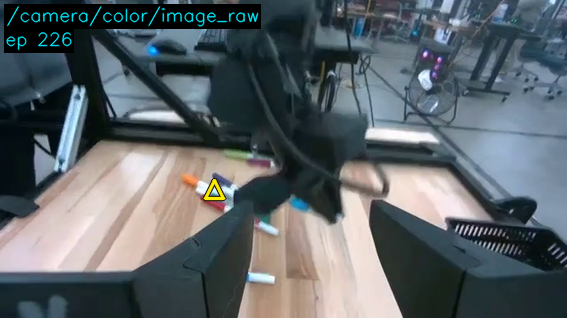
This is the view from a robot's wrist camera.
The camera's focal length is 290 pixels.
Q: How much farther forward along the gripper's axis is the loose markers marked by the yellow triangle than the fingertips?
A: Approx. 32.1 centimeters.
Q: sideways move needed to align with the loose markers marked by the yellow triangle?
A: 12.4 centimeters left.
